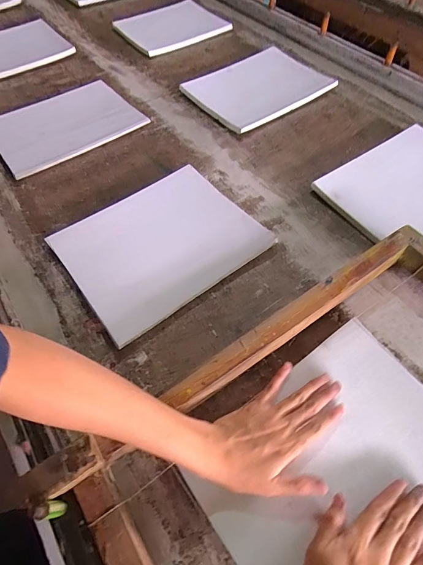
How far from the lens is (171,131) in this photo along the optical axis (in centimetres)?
69.3

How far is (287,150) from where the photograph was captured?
2.143ft

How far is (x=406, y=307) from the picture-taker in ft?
1.524

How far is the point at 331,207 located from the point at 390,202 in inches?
3.73

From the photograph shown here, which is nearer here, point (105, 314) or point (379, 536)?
point (379, 536)

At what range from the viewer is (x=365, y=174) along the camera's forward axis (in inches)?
22.97

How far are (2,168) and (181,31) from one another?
0.635 m

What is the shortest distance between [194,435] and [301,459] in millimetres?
119

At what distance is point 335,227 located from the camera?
542 millimetres

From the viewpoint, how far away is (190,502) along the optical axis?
351 millimetres

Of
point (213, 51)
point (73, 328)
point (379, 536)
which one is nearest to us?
point (379, 536)

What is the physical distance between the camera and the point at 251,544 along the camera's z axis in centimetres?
32.6

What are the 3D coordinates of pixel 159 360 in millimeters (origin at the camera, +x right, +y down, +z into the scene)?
(-65, 98, 433)

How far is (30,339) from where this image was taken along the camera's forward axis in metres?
0.267

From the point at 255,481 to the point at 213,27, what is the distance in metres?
1.062

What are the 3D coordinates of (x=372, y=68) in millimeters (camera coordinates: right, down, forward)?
(362, -481, 777)

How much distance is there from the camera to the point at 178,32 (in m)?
0.937

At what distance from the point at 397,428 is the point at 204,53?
94.7 cm

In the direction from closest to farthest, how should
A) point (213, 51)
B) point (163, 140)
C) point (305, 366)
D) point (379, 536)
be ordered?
point (379, 536), point (305, 366), point (163, 140), point (213, 51)

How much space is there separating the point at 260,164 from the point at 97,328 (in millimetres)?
407

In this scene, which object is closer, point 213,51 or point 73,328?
point 73,328

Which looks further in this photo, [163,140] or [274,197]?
[163,140]

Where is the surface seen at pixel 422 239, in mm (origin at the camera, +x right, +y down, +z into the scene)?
(283, -58, 463)
